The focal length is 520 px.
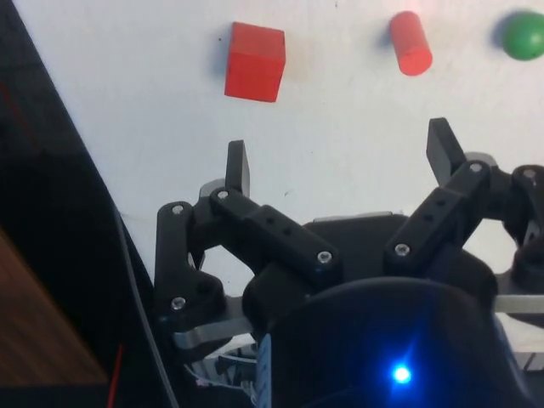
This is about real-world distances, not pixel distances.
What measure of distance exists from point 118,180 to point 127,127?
0.285 ft

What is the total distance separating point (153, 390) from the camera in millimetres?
1168

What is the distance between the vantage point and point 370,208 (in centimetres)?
68.4

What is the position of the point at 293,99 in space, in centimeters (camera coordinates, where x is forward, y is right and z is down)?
(55.4, 2.1, -12.1)

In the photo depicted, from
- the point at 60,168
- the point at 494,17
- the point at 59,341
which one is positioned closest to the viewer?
the point at 494,17

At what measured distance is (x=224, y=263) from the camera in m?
0.77

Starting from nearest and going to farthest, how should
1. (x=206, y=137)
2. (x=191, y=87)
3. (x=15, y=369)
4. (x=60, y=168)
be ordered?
(x=191, y=87) → (x=206, y=137) → (x=15, y=369) → (x=60, y=168)

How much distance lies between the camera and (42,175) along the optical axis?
5.240ft

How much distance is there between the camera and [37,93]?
1472mm

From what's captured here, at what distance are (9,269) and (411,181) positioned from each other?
0.64m

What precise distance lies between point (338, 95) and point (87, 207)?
1169 mm

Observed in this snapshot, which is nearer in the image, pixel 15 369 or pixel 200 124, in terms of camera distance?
pixel 200 124

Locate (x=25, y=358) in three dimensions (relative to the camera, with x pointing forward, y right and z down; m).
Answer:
(1.045, -0.498, 0.291)

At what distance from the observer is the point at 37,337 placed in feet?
3.23

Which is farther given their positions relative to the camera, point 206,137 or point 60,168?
point 60,168

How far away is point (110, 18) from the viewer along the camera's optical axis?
486mm

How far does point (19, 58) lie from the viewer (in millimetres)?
1395

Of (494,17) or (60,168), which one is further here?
(60,168)

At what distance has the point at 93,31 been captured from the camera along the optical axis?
1.626 feet

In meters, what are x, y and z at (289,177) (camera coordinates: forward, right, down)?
(0.640, 0.019, -0.045)

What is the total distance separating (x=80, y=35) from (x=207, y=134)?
163 mm

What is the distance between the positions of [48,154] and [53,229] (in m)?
0.29

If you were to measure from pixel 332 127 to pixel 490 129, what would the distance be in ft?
0.58
